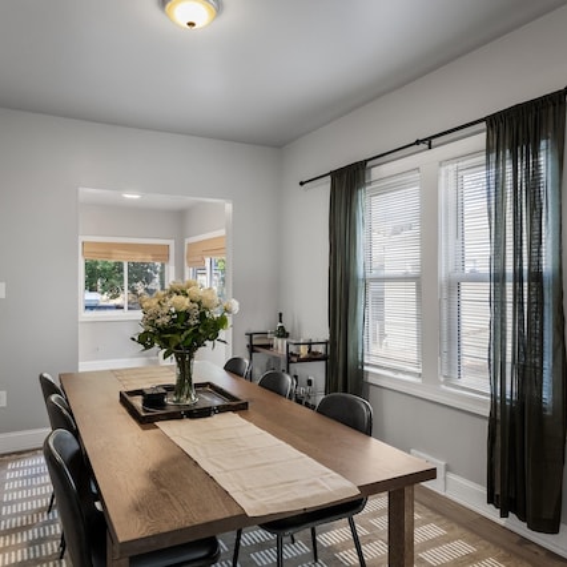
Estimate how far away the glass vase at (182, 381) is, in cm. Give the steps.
Edges: (179, 350), (181, 406)
Physical size ≈ 25.7 cm
Size in pixels = √((181 - 179)² + (406 - 350)²) = 56 px
Focal length ≈ 480 px
Distance from the camera = focal length × physical size / size in pixels = 480 × 25.7 / 56 = 220.3 cm
